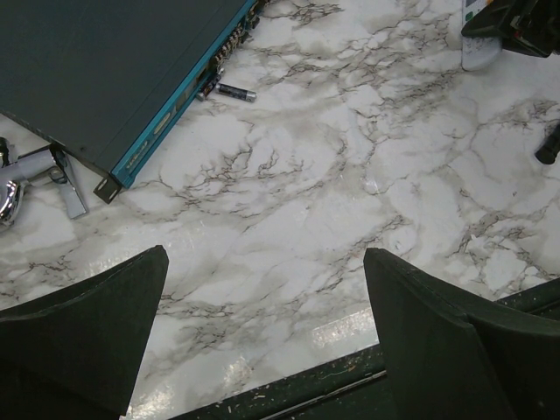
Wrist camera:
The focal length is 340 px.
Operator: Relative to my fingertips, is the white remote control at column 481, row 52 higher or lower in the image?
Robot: The white remote control at column 481, row 52 is higher in the image.
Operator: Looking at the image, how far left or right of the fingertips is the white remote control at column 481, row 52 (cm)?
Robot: To line the gripper up with the white remote control at column 481, row 52, it needs to move 25.1 centimeters right.
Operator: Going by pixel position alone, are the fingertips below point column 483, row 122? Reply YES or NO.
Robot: YES.
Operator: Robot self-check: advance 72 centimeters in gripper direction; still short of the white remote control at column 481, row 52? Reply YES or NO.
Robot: NO
